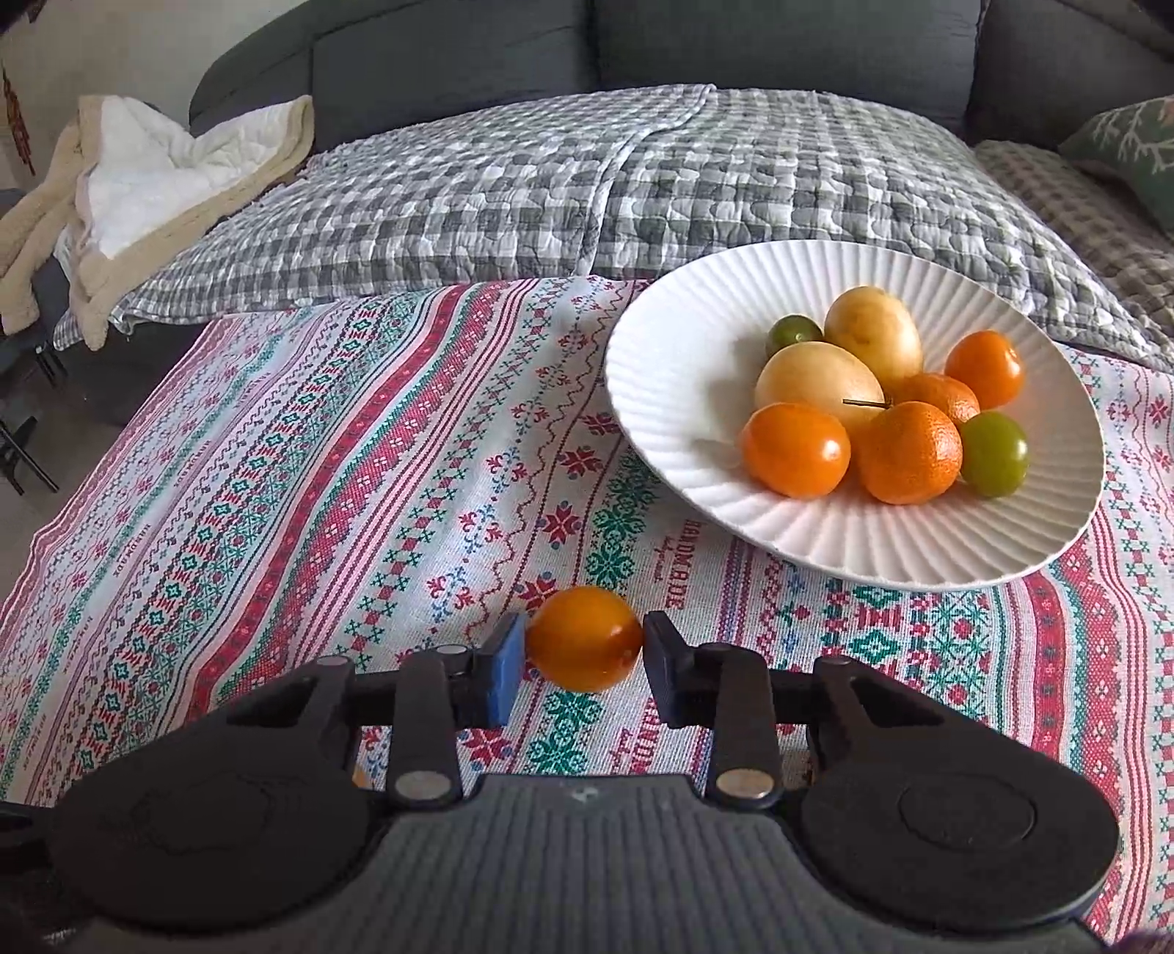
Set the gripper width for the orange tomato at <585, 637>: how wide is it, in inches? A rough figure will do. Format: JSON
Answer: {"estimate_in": 1}
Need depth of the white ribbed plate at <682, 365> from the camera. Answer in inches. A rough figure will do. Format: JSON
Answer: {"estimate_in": 9}
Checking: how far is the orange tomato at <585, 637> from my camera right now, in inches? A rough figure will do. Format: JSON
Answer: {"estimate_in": 5}
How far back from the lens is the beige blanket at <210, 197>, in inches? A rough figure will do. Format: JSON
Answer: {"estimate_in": 29}
